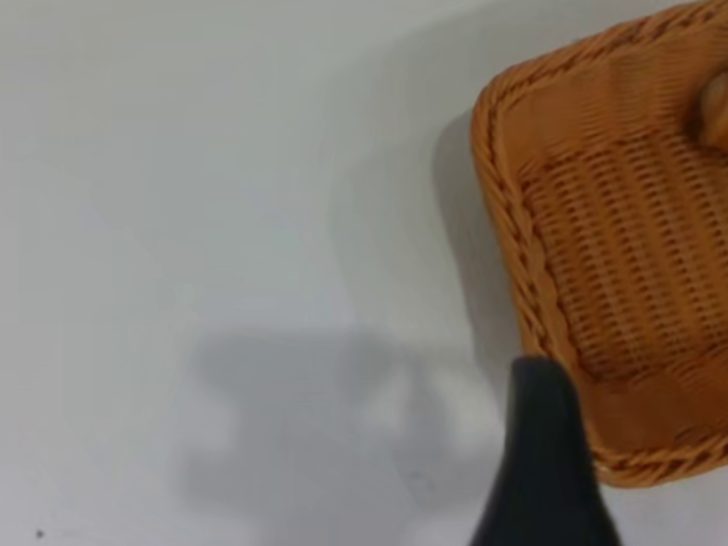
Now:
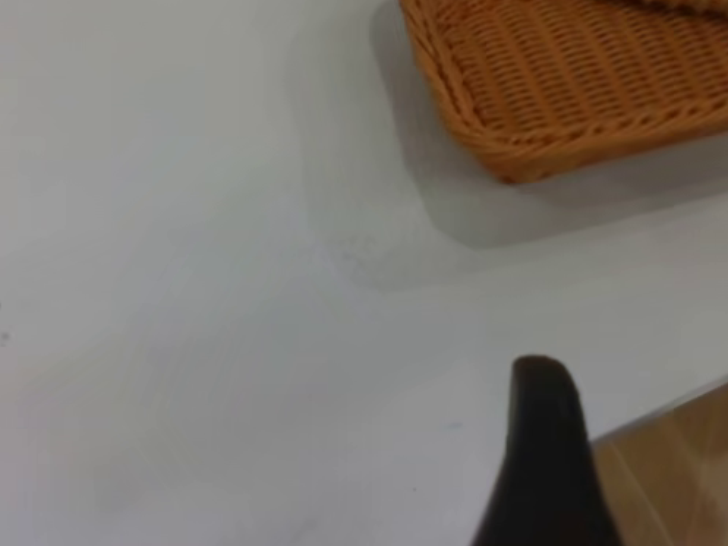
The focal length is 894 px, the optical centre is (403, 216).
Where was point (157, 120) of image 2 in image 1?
[191, 293]
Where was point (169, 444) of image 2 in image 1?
out of view
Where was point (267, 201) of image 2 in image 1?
[324, 403]
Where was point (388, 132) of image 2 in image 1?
[457, 313]
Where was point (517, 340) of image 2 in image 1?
out of view
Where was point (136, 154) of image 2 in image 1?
[171, 339]
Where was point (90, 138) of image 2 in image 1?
[114, 316]
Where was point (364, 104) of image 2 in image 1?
[428, 274]
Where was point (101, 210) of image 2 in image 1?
[138, 413]
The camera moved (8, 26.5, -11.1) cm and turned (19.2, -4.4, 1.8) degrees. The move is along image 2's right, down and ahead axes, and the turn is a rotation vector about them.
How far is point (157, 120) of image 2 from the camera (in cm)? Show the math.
In image 1: (191, 293)
Lens distortion: small
Corrected for the turn = (191, 293) rotated by (-19.2, 4.4, -1.8) degrees = (255, 619)
Parallax in y = 619 - 120 = 499 px
Pixels from centre = 619 - 216 = 403 px
Depth = (focal length * move down - pixels from centre * move ahead) / parallax = (894 * 26.5 - 403 * (-11.1)) / 499 = (23691 - (-4473.3)) / 499 = 28164.3 / 499 = 56.4 cm
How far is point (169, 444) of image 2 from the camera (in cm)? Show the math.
In image 1: out of view, so can't triangulate
Estimated depth ~ 46.9 cm
